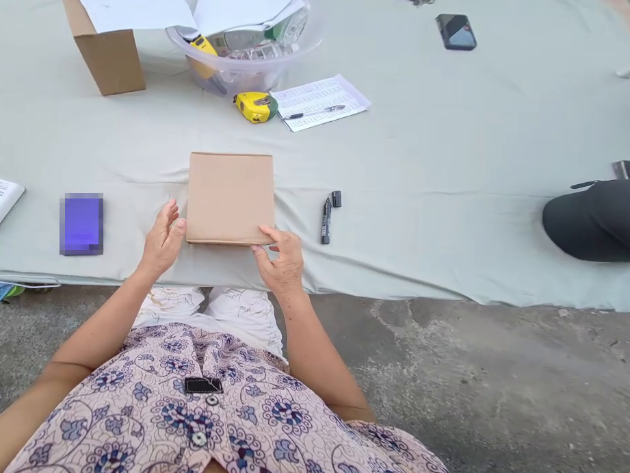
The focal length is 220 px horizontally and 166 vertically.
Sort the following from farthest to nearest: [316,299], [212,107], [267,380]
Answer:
[316,299], [212,107], [267,380]

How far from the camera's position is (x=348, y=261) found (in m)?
0.547

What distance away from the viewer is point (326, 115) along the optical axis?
1.982 feet

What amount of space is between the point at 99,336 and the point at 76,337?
33 millimetres

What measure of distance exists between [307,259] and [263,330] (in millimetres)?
208

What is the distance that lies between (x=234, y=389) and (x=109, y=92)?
753 millimetres

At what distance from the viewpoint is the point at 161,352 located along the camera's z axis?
224 mm

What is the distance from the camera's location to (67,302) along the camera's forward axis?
1.804ft

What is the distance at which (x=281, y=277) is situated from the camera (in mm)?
348

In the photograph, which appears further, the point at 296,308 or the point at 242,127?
the point at 242,127

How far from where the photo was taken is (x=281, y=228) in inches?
19.32

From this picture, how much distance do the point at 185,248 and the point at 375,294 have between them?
0.400m

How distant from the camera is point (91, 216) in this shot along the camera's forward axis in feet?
0.951

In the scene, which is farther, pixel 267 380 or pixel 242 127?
pixel 242 127

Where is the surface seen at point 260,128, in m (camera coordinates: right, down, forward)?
(-0.113, -0.339, 0.526)

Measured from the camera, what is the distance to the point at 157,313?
349mm

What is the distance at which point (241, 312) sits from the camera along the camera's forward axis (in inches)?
17.25

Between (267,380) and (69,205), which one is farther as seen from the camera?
(69,205)

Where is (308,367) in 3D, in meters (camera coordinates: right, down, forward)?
(-0.008, 0.242, 0.344)

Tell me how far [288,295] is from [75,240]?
1.362ft

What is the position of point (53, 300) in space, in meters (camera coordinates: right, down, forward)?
(-0.963, 0.354, 0.525)

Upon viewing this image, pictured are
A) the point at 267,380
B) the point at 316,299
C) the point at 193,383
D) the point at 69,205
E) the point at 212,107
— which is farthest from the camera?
the point at 316,299

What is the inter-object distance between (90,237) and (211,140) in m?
0.396
